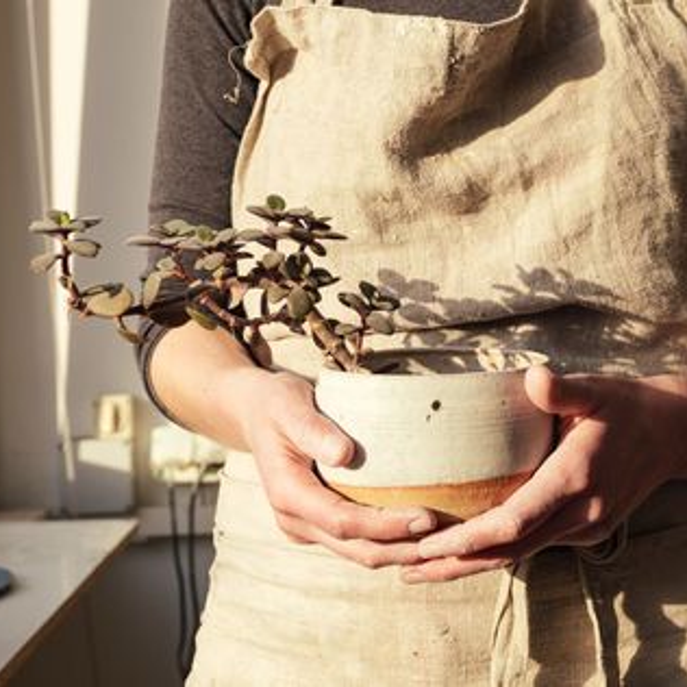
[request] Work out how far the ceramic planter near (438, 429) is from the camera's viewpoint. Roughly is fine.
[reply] 1.4 metres
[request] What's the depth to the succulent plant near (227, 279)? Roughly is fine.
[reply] 1.5 metres
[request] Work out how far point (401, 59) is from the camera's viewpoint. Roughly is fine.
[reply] 1.7 metres
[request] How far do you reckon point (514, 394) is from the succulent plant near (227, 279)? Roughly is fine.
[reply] 0.2 metres
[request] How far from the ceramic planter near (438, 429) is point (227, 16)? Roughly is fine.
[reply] 0.5 metres
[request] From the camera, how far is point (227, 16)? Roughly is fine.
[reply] 1.8 metres
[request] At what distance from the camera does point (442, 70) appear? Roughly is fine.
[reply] 1.6 metres
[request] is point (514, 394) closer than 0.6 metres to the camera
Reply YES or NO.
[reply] NO
